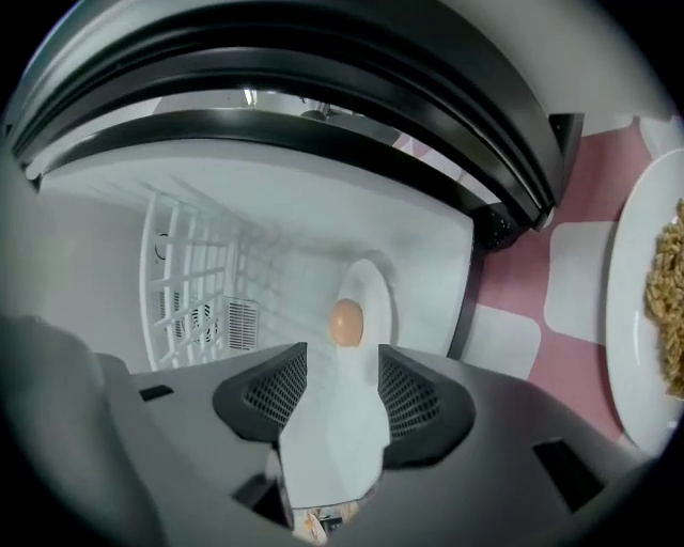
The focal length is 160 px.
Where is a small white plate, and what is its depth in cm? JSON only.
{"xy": [373, 280], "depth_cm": 17.1}
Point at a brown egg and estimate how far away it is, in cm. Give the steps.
Position in the image: (345, 322)
Edge pixels: (346, 299), (346, 347)
Apparent size = 347 - 299 = 48 px
Real size: about 5.9 cm
Depth = focal length * real size / apparent size = 160 * 5.9 / 48 = 19.7 cm
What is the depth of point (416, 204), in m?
0.079
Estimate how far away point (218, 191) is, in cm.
8.3
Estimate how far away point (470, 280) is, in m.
0.095
